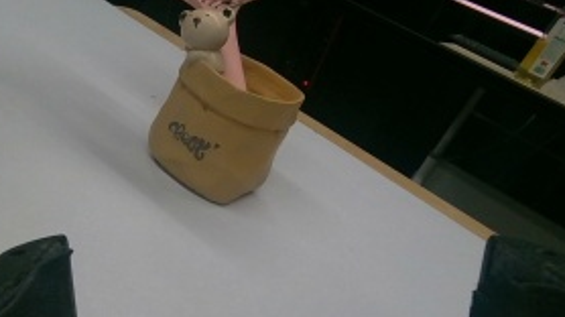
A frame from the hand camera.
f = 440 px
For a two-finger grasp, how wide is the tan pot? 0.075 m
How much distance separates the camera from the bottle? 1.085 m
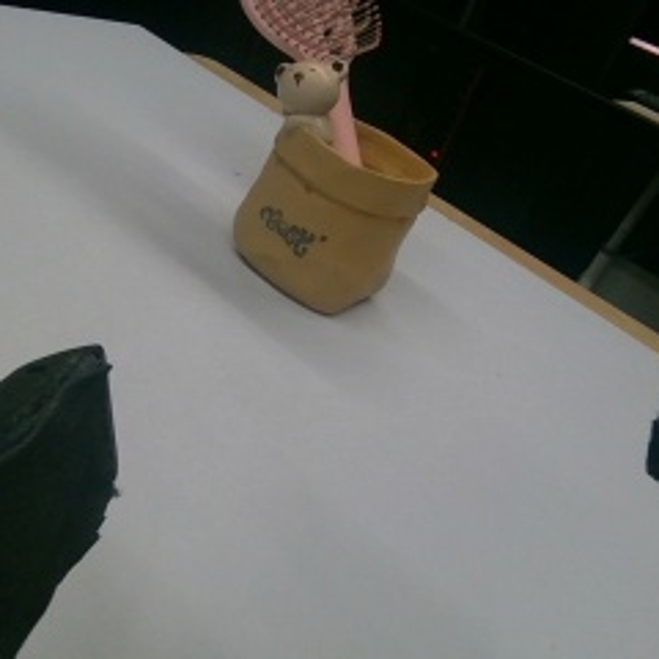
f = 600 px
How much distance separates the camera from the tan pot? 0.270 m
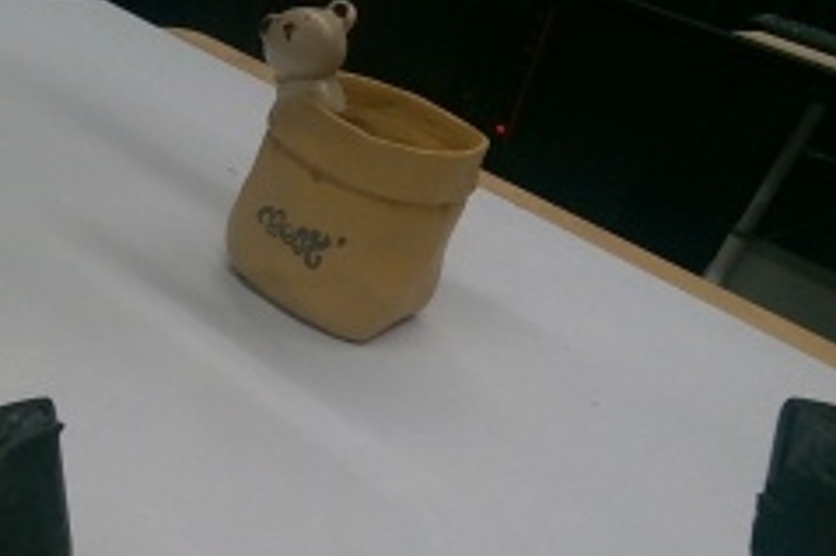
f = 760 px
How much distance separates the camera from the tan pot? 0.249 m
